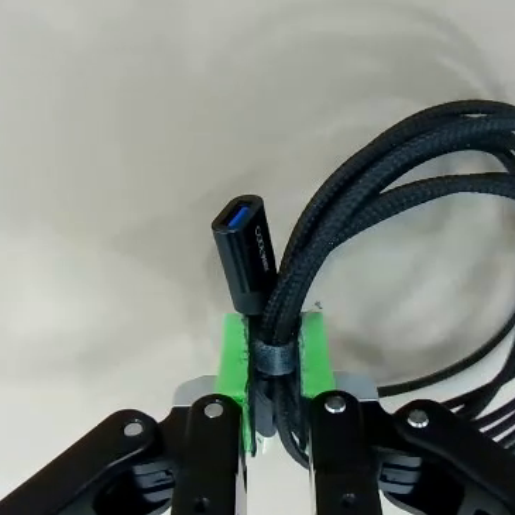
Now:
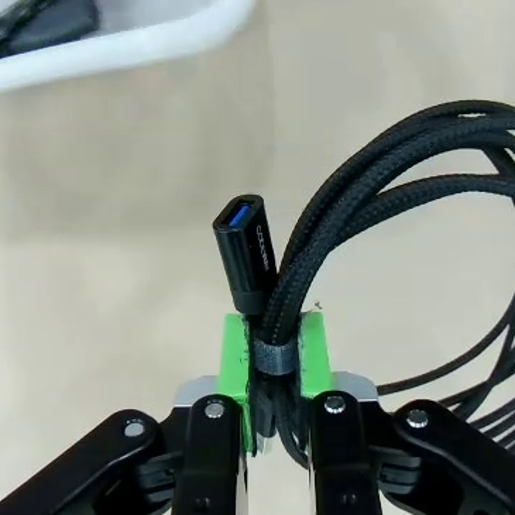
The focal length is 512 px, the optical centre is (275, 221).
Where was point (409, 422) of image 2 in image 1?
on the gripper
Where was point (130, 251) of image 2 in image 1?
out of view
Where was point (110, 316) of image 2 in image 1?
out of view
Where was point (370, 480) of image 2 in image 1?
on the gripper
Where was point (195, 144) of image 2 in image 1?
out of view
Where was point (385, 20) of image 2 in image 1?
out of view
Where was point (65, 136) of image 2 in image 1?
out of view
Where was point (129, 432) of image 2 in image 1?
on the gripper
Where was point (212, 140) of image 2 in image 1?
out of view
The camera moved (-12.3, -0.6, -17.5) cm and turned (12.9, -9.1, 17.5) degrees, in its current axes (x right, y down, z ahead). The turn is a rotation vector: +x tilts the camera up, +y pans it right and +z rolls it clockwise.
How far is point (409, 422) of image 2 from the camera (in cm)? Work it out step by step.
Match in image 1: it moves with the camera, so can't triangulate
Estimated depth: about 9.9 cm
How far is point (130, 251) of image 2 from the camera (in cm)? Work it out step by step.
Match in image 1: out of view, so can't triangulate
Estimated depth: about 32.6 cm
